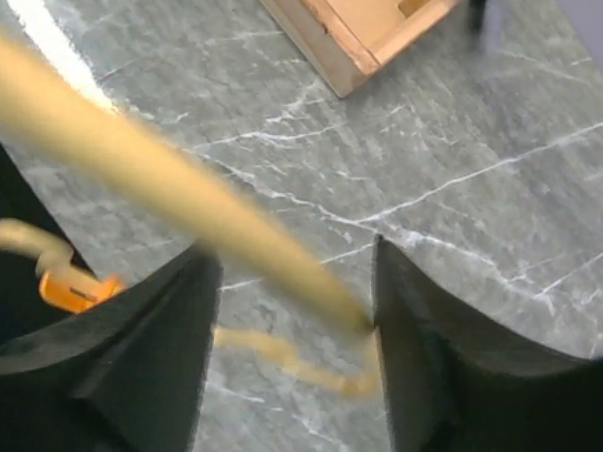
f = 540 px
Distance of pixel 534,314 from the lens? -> Approx. 46.9 cm.
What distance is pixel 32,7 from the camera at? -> Approx. 37.0 cm.
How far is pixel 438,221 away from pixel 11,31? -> Approx. 34.9 cm.
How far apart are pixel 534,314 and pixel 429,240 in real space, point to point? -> Approx. 11.8 cm.
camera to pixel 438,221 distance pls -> Approx. 44.9 cm.
